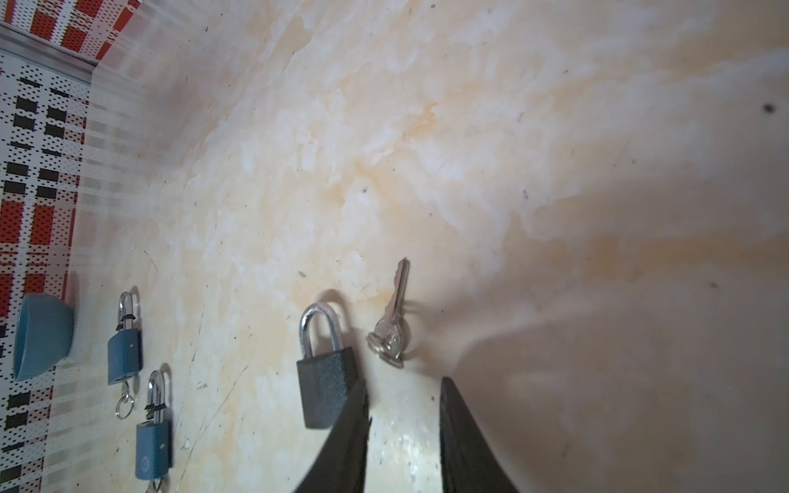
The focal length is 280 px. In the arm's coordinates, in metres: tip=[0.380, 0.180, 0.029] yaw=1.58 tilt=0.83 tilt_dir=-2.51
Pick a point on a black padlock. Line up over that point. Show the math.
Black padlock: at (326, 384)
Going straight down, the gripper lands at: (420, 385)
Offset right in the picture ≈ -0.040 m
Offset up in the picture ≈ -0.003 m
Picture right, in the arm's axes = (cos(yaw), sin(yaw)) = (cos(1.58), sin(1.58)) = (-0.009, 1.000)
Picture up, in the arm's axes = (-sin(yaw), cos(yaw)) = (-1.000, -0.009)
Move = offset right × picture right + offset up × picture up = -0.040 × (-0.009, 1.000) + (-0.003) × (-1.000, -0.009) = (0.003, -0.040) m
New position = tip + move = (0.380, 0.180) + (0.003, -0.040) = (0.383, 0.140) m
Distance to move = √(0.003² + (-0.040)²) = 0.040 m
Lined up to begin with (within 0.02 m)? 0.040 ≥ 0.02, so no
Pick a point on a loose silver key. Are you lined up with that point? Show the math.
Loose silver key: at (390, 328)
Going straight down, the gripper lands at: (420, 385)
Offset right in the picture ≈ -0.013 m
Offset up in the picture ≈ 0.020 m
Picture right, in the arm's axes = (cos(yaw), sin(yaw)) = (cos(1.58), sin(1.58)) = (-0.009, 1.000)
Picture up, in the arm's axes = (-sin(yaw), cos(yaw)) = (-1.000, -0.009)
Move = offset right × picture right + offset up × picture up = -0.013 × (-0.009, 1.000) + 0.020 × (-1.000, -0.009) = (-0.020, -0.013) m
New position = tip + move = (0.380, 0.180) + (-0.020, -0.013) = (0.360, 0.167) m
Distance to move = √((-0.020)² + (-0.013)²) = 0.024 m
Lined up (within 0.02 m)? 0.024 ≥ 0.02, so no
